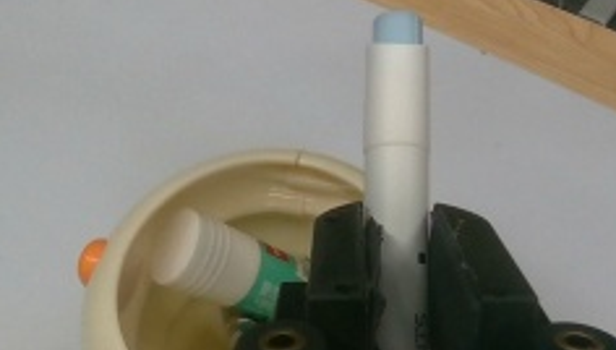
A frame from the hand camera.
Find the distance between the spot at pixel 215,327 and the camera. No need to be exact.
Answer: Approximately 22 centimetres
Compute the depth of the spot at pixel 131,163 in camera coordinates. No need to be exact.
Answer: Approximately 30 centimetres
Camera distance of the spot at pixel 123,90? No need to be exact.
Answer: Approximately 34 centimetres
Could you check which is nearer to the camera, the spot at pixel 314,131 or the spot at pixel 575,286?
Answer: The spot at pixel 575,286
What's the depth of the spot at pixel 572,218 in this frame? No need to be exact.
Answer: Approximately 27 centimetres
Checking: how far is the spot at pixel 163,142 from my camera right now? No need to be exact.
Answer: Approximately 31 centimetres
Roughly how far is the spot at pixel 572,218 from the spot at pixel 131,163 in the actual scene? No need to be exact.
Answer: Approximately 23 centimetres
